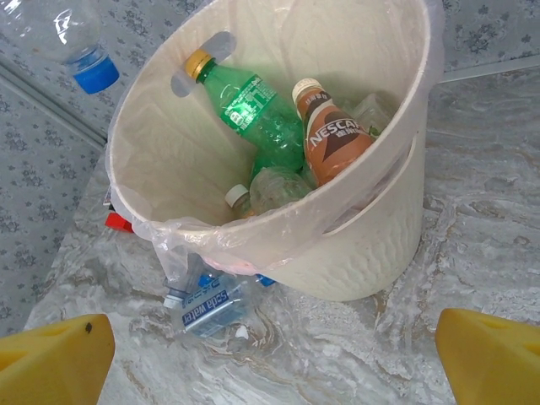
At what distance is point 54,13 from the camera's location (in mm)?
211

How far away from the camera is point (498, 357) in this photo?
70mm

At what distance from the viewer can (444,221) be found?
1.397ft

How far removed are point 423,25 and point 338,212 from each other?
4.86 inches

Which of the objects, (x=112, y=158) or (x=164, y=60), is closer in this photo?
(x=112, y=158)

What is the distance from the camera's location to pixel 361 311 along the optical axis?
0.420m

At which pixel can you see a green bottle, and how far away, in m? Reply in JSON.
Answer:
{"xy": [253, 114], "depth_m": 0.331}

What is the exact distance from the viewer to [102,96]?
76.5 centimetres

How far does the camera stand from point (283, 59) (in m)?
0.372

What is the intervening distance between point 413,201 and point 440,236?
0.547 feet

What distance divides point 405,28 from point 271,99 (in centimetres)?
13.7

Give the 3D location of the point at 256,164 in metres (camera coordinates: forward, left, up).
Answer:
(0.426, 0.018, 0.049)

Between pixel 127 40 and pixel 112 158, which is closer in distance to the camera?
pixel 112 158

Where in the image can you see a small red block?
(118, 221)

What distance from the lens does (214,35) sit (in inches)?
13.36

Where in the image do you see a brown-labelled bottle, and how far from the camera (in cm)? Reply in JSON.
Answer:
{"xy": [333, 135], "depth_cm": 26.7}

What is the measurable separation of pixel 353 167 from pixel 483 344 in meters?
0.110

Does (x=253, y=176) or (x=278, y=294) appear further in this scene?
(x=278, y=294)

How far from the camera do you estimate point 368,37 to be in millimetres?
304

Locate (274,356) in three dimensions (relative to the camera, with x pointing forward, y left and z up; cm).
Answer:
(44.1, -0.5, -20.7)
